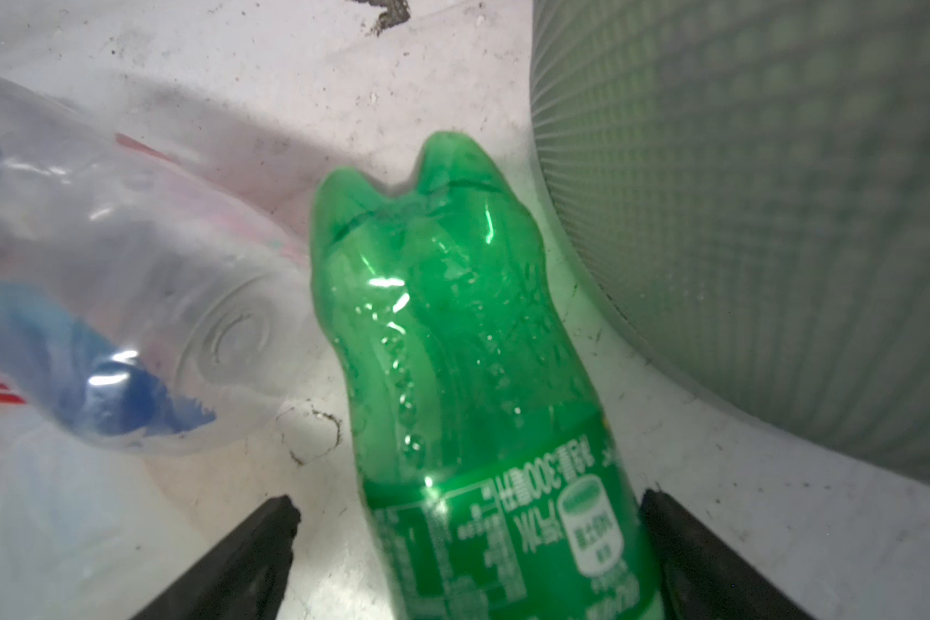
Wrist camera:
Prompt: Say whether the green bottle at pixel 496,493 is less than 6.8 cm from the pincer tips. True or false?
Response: true

